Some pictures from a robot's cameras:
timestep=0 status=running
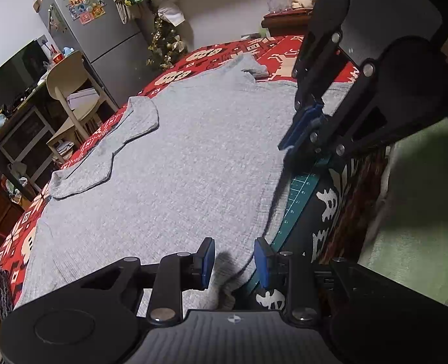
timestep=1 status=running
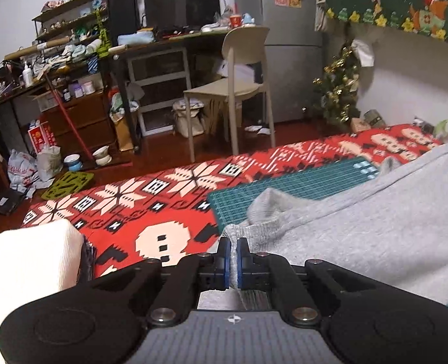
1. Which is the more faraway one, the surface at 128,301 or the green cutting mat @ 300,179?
The green cutting mat @ 300,179 is the more distant one.
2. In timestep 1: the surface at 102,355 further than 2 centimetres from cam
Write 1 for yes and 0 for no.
1
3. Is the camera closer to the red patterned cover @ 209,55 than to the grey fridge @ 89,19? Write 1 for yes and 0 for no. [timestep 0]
1
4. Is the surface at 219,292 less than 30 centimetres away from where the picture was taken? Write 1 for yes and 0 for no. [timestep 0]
1
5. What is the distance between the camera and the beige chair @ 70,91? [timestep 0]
About 98.8 centimetres.
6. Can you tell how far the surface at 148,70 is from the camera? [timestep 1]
Looks like 163.6 centimetres.
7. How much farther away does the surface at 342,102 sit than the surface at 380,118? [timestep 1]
It's 25.1 centimetres deeper.
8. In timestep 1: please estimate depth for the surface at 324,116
The depth is 156.8 centimetres.
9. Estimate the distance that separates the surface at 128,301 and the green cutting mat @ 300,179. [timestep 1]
roughly 33.8 centimetres
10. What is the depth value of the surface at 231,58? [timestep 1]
The depth is 94.2 centimetres.
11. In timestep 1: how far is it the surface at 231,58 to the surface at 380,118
About 97.7 centimetres.
